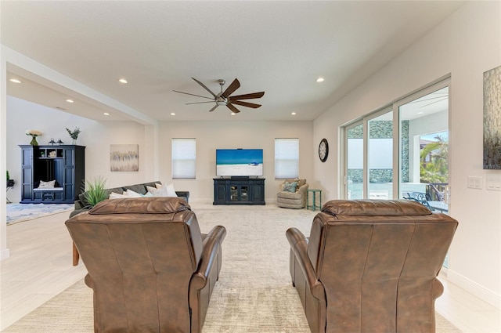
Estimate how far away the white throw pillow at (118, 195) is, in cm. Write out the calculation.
Endpoints: (108, 197), (129, 196)
Physical size ≈ 28.1 cm
Size in pixels = √((129 − 108)² + (197 − 196)²) = 21 px
Focal length ≈ 200 px
Depth = focal length × physical size ÷ size in pixels = 200 × 28.1 ÷ 21 = 267.6 cm
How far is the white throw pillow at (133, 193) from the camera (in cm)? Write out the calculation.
Endpoints: (126, 191), (141, 197)
Physical size ≈ 25.3 cm
Size in pixels = √((141 − 126)² + (197 − 191)²) = 16 px
Depth = focal length × physical size ÷ size in pixels = 200 × 25.3 ÷ 16 = 316.2 cm
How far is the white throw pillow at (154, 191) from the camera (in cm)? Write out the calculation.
Endpoints: (145, 194), (162, 195)
Physical size ≈ 33.5 cm
Size in pixels = √((162 − 145)² + (195 − 194)²) = 17 px
Depth = focal length × physical size ÷ size in pixels = 200 × 33.5 ÷ 17 = 394.1 cm
